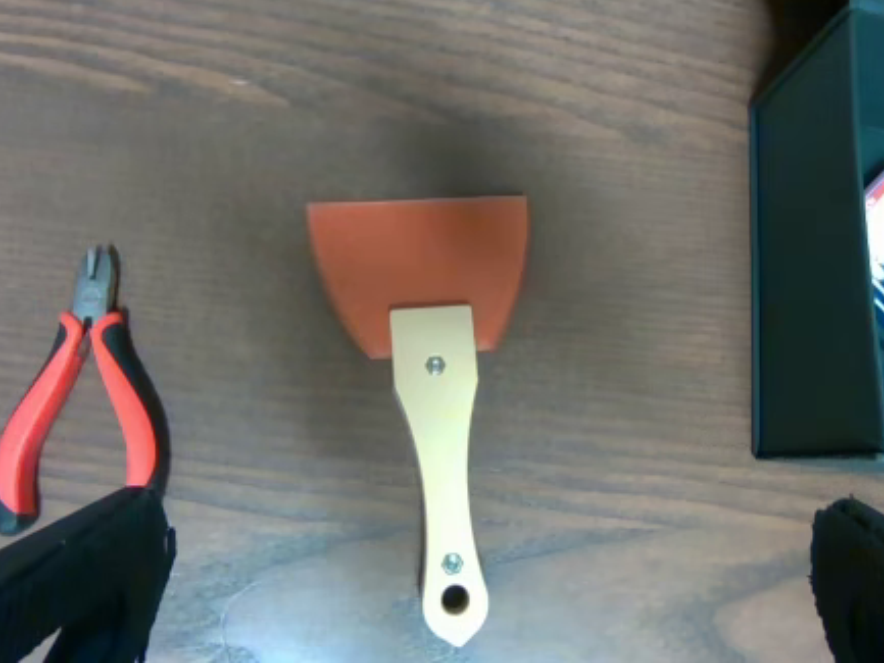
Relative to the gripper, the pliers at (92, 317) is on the left.
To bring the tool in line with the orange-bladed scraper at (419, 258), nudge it left.
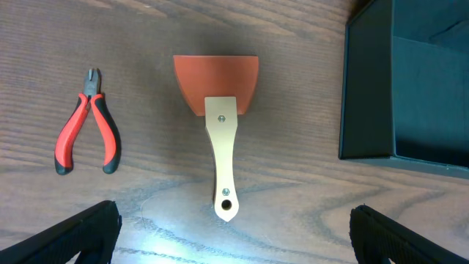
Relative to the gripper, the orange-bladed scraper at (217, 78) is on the left.
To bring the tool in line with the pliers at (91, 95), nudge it left.
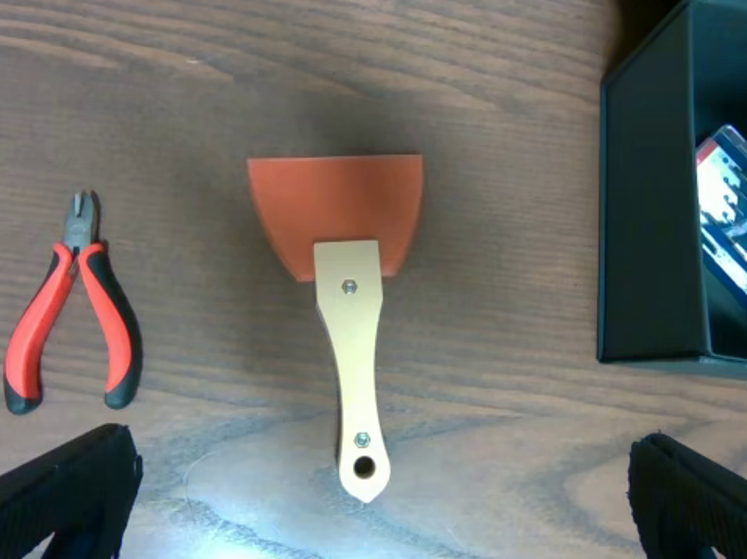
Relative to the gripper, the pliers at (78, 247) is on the left.
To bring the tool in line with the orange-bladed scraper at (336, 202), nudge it left.
